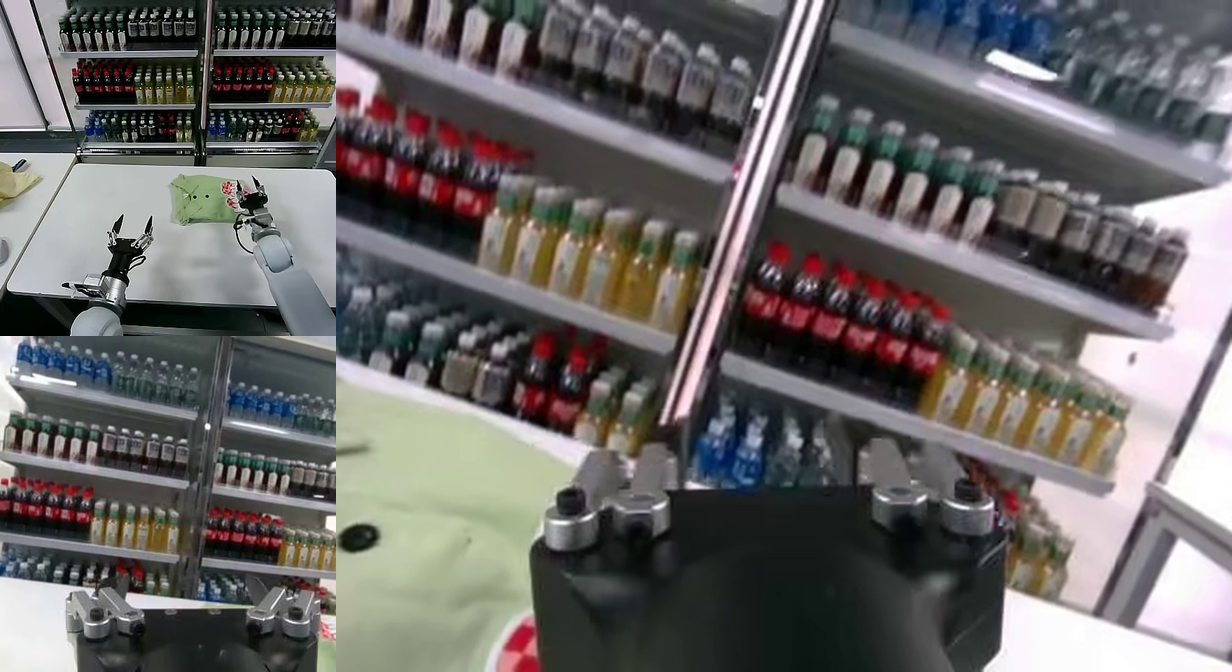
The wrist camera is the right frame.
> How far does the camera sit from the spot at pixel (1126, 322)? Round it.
1.3 m.
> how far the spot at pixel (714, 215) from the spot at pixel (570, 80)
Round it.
0.5 m.
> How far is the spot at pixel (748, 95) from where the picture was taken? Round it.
1.2 m.
